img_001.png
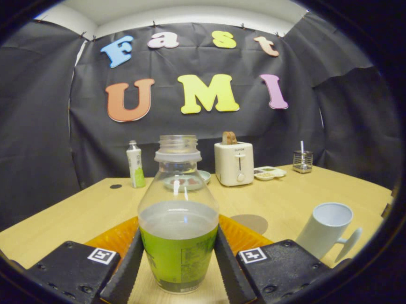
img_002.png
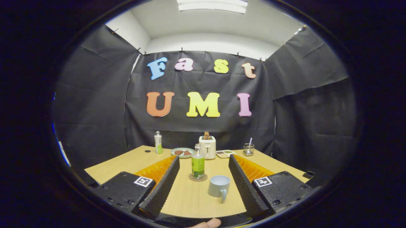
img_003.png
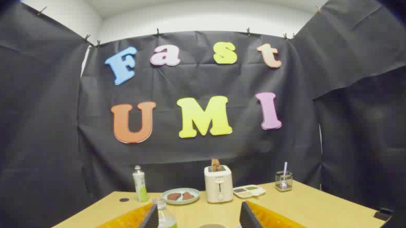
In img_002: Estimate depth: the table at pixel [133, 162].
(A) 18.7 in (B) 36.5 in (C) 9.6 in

(A) 18.7 in

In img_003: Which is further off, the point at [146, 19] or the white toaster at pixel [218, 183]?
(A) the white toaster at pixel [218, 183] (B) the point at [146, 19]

(B) the point at [146, 19]

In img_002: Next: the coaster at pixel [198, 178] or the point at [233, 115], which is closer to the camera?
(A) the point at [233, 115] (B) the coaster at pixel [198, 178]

(B) the coaster at pixel [198, 178]

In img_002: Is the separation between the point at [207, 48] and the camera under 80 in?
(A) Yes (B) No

(A) Yes

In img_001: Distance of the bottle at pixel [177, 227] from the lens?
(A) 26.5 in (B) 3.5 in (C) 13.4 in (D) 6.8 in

(B) 3.5 in

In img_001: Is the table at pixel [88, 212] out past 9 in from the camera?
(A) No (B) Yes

(B) Yes

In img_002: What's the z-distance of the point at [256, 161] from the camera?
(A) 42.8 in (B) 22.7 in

(B) 22.7 in

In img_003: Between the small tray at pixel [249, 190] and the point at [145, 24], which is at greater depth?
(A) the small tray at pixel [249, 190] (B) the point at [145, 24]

(B) the point at [145, 24]

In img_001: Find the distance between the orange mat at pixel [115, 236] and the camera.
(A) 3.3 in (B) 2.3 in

(A) 3.3 in

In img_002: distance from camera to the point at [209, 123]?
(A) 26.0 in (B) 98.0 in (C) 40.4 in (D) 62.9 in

(C) 40.4 in

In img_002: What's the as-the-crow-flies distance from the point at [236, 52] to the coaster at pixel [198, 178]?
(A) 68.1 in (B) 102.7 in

(A) 68.1 in

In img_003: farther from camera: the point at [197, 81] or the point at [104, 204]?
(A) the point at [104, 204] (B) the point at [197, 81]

(B) the point at [197, 81]

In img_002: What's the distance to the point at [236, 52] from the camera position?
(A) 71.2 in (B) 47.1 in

(B) 47.1 in

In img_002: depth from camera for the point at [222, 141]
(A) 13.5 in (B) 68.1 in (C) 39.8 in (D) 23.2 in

(C) 39.8 in

